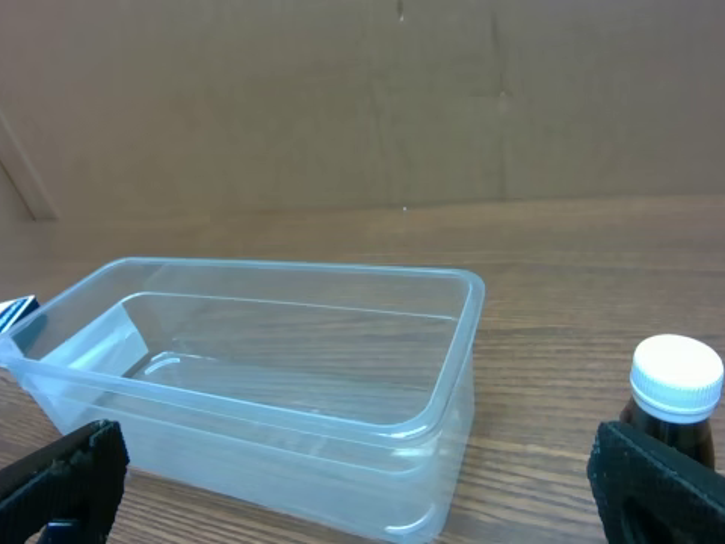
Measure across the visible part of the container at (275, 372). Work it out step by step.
Physical size: about 15.6 cm
Edges: (219, 491), (242, 261)
Apparent size = sqrt((242 - 219)^2 + (491 - 261)^2) = 231 px
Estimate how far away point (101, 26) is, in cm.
67.0
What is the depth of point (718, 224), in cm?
47.2
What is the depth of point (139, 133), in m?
0.745
